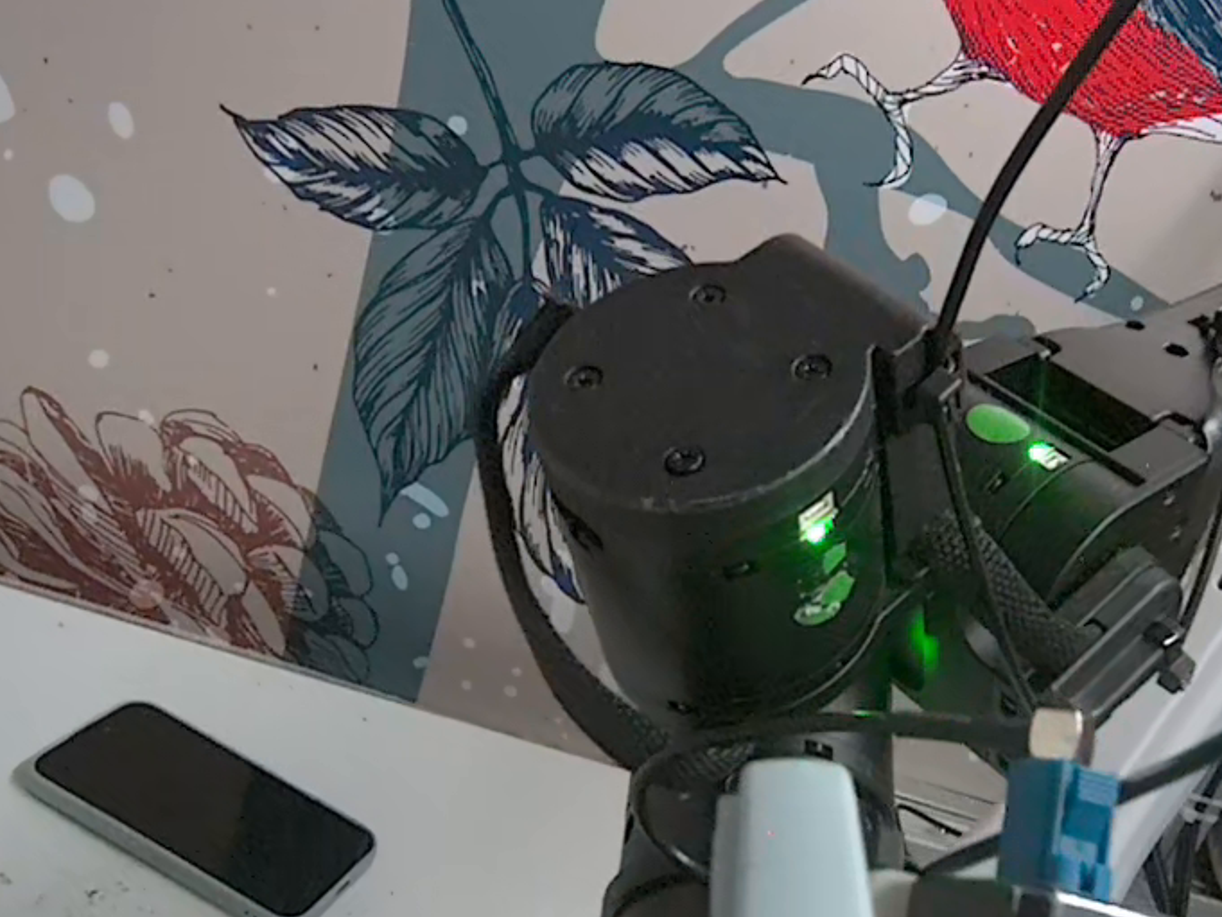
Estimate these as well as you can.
How far is the phone from me, looking through this camera, in centimetres? No need to be exact. Reply in plain English. Answer: 57 cm or so.
How far should the jaws open to grab the phone, in centimetres? No need to be exact. Reply in plain English. Answer: Somewhere near 7 cm.
how big is the phone lengthwise
Give it in centimetres. No need to be exact. Reply in plain English. Answer: It comes to about 15 cm.
